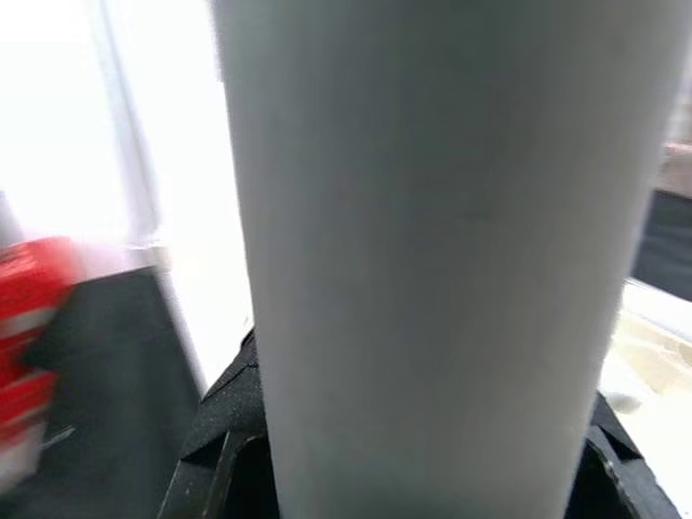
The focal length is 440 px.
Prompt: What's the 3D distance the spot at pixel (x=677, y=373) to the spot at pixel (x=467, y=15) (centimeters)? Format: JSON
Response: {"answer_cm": 33.0}

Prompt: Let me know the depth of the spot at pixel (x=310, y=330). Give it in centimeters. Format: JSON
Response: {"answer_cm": 5.0}

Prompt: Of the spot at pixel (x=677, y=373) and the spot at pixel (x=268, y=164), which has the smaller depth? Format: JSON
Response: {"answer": "spot at pixel (x=268, y=164)"}

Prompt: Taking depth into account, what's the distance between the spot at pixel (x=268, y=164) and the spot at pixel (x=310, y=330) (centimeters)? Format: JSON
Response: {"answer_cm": 1.9}

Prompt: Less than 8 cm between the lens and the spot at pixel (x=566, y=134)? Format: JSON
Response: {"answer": true}

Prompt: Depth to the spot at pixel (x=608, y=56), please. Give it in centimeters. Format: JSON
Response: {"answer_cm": 3.6}

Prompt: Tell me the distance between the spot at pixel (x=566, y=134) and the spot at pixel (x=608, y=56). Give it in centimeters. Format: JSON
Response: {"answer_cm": 0.7}

